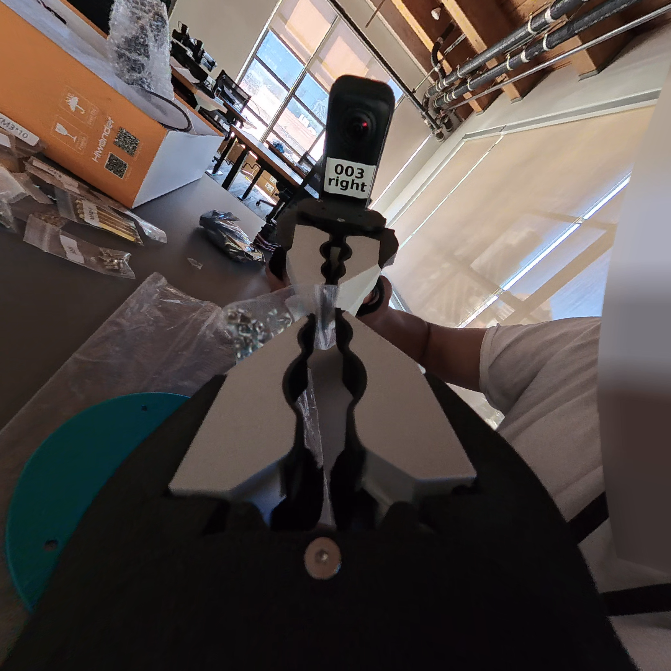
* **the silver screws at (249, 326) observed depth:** 15.6 centimeters
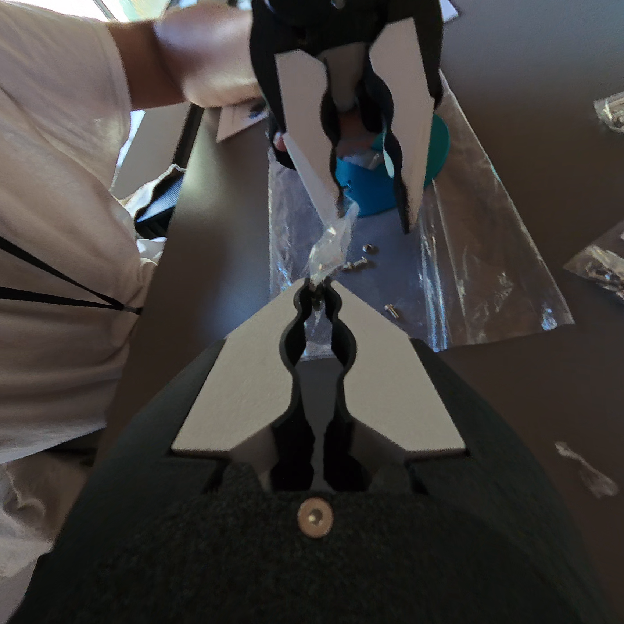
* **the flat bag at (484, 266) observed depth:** 17.2 centimeters
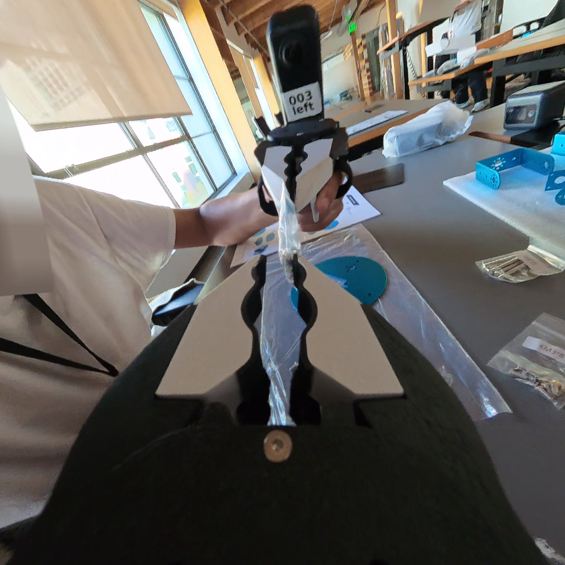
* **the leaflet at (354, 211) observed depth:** 44.8 centimeters
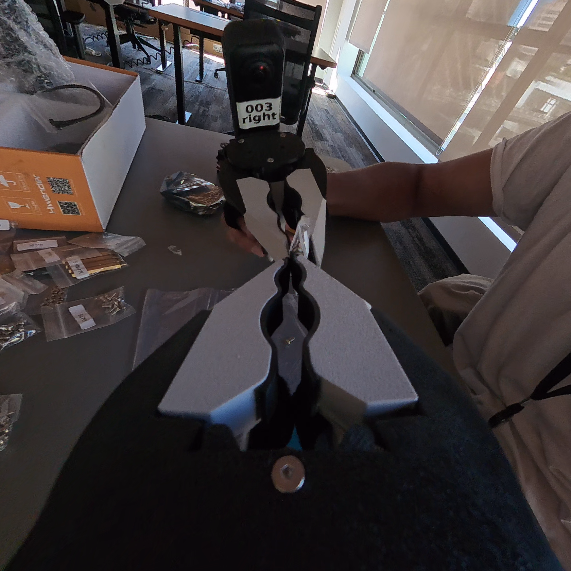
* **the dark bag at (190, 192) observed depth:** 37.7 centimeters
